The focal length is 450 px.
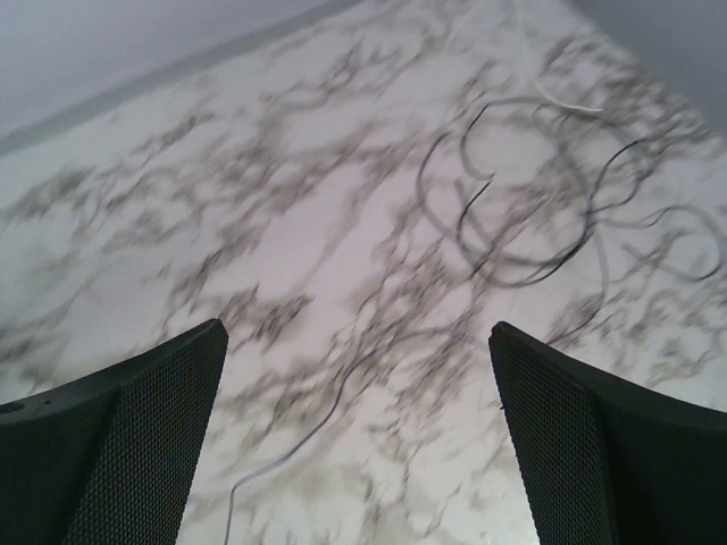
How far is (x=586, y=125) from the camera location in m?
0.560

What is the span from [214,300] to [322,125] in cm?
24.0

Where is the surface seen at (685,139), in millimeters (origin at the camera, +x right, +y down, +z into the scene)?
(414, -174, 566)

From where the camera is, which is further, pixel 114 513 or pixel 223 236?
pixel 223 236

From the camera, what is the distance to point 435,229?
0.485 metres

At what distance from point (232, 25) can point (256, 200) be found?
254 mm

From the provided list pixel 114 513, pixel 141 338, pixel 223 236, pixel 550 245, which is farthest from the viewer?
pixel 550 245

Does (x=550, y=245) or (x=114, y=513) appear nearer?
(x=114, y=513)

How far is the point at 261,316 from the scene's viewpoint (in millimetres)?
433

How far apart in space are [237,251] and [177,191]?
9.8 cm

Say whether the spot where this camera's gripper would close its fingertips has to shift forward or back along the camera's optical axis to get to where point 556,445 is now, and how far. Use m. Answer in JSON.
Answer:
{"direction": "back", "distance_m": 0.050}

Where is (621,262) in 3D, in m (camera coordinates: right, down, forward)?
(0.287, -0.012, 0.490)

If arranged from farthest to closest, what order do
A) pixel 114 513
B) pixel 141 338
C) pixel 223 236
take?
pixel 223 236 → pixel 141 338 → pixel 114 513

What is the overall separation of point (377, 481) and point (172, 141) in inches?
16.41

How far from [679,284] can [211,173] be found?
0.531 metres

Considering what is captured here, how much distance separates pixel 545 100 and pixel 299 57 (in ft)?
1.052

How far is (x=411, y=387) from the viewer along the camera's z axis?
420 mm

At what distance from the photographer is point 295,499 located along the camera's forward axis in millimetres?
377

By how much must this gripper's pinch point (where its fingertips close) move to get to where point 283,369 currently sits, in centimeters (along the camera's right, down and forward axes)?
(-6.8, 7.2, 26.7)

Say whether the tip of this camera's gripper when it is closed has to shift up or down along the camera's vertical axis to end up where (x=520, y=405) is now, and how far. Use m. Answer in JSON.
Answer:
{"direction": "down", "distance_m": 0.018}

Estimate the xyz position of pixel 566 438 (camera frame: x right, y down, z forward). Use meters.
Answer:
(0.044, 0.036, 0.095)

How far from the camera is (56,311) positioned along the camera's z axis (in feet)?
1.370

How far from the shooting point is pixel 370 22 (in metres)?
0.595

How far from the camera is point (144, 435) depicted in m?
0.095

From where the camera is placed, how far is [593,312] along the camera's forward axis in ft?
1.526

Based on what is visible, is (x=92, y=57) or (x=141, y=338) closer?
(x=141, y=338)

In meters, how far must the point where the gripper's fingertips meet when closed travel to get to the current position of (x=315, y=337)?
0.287
